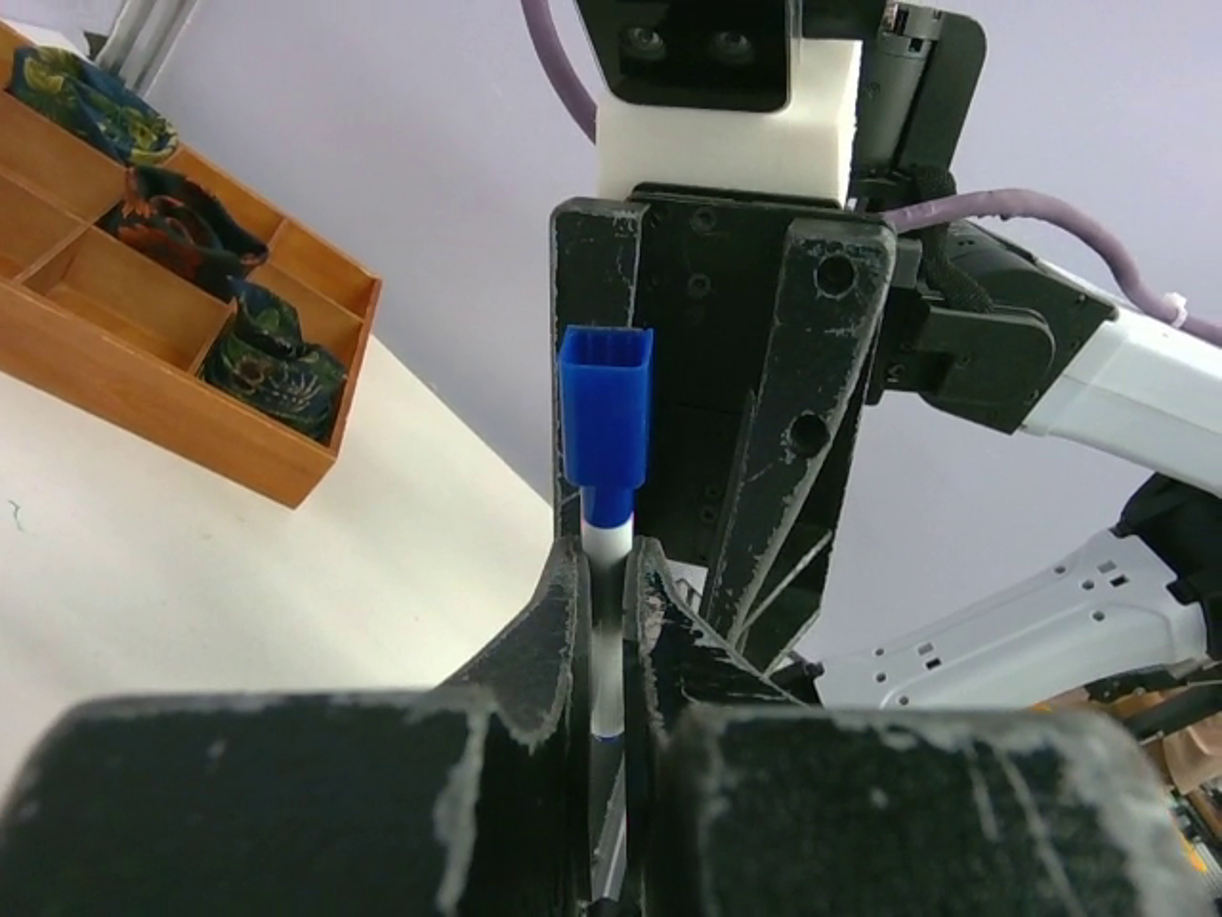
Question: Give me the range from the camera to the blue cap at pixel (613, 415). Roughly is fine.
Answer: approx. 11 cm

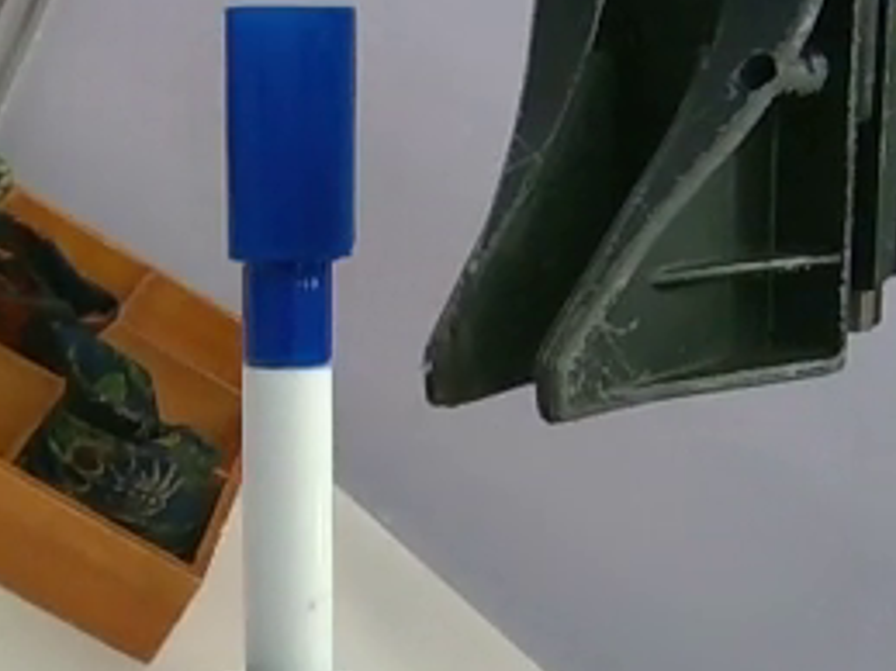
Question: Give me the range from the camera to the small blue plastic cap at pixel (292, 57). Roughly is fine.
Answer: approx. 12 cm

